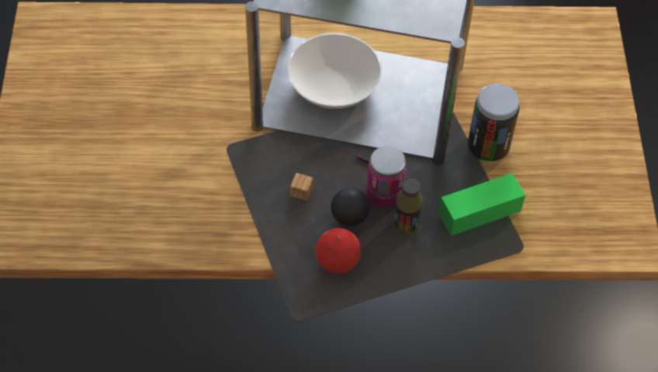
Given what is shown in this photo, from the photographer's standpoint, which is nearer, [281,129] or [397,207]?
[397,207]

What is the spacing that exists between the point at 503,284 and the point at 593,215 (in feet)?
3.186

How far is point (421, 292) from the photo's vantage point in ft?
9.970

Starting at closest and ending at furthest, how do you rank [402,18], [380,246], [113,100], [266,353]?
1. [402,18]
2. [380,246]
3. [113,100]
4. [266,353]

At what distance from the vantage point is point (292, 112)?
2211mm

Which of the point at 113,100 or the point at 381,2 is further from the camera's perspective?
the point at 113,100

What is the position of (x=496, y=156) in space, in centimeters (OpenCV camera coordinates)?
(29.9, -5.2, 214.9)

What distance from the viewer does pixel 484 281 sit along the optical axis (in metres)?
3.060

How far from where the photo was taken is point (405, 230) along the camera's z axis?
80.98 inches

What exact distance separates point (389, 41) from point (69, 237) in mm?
718

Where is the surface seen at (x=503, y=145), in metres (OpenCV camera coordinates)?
(0.308, -0.072, 2.126)

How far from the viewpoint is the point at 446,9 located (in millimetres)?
1937

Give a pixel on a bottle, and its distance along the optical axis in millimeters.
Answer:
(408, 208), 2000 millimeters

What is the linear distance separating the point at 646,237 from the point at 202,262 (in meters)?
0.763

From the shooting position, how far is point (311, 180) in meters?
2.097

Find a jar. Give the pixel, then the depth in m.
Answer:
(386, 176), 2.022 m

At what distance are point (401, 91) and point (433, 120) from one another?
0.284 feet

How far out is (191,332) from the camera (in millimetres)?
2963

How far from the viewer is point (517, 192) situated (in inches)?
81.37
